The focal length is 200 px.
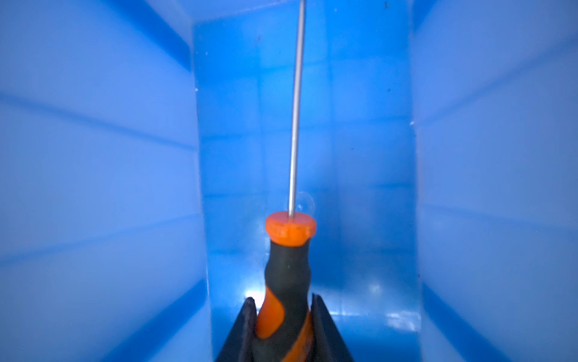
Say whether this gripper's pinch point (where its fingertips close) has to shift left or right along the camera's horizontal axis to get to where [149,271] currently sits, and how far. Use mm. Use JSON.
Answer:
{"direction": "left", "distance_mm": 58}

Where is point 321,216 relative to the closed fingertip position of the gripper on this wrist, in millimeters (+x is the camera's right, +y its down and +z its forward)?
(23, -36, 23)

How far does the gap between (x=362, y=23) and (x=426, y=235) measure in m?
0.109

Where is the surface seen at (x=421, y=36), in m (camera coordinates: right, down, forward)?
(0.065, -0.068, 0.096)

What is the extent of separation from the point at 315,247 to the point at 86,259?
0.099 m

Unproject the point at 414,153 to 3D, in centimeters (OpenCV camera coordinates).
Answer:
(6.9, -1.8, 10.7)

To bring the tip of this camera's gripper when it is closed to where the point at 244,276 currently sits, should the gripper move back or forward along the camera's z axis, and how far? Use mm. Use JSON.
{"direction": "forward", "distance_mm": 33}

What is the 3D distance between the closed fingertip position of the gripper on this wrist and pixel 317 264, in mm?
34

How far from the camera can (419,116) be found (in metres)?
0.101

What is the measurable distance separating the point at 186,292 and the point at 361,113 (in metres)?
0.132

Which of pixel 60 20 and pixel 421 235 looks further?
pixel 421 235

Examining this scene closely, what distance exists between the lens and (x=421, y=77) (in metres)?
0.098

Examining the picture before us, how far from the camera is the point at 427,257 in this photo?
0.101 meters

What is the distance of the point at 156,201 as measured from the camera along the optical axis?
94mm

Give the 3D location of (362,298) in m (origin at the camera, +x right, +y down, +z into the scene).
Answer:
(0.045, 0.058, 0.116)

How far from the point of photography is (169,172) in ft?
0.337

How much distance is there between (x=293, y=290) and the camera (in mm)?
74

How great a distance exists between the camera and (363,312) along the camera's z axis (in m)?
0.117

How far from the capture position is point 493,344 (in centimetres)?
6.5

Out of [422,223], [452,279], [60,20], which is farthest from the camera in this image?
[422,223]

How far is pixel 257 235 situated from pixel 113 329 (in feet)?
0.235

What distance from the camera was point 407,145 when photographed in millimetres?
107

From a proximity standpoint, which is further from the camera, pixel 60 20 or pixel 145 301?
pixel 145 301

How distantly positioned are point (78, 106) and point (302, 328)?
3.99 inches

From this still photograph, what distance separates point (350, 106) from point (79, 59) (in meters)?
0.113

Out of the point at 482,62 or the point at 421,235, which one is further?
the point at 421,235

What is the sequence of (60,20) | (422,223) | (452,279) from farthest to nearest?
(422,223) → (452,279) → (60,20)
